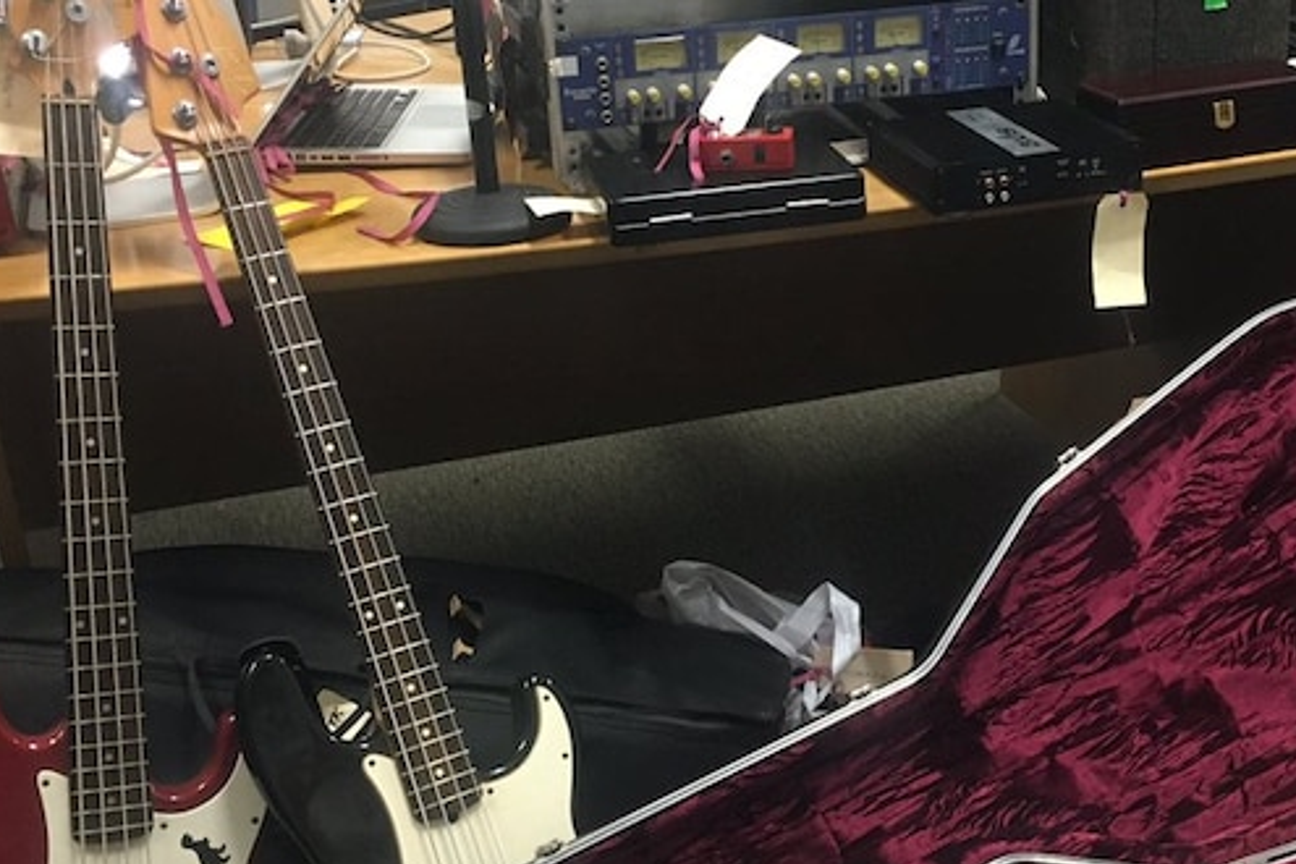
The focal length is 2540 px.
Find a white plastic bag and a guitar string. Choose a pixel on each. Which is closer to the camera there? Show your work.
White plastic bag: at (771, 624), depth: about 261.0 cm
Guitar string: at (74, 566), depth: about 204.9 cm
Comparison: 204.9 < 261.0
Closer: guitar string
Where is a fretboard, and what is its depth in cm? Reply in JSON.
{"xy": [95, 490], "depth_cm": 205.1}
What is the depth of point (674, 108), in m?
2.345
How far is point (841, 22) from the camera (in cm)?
237.6
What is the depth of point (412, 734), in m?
2.090
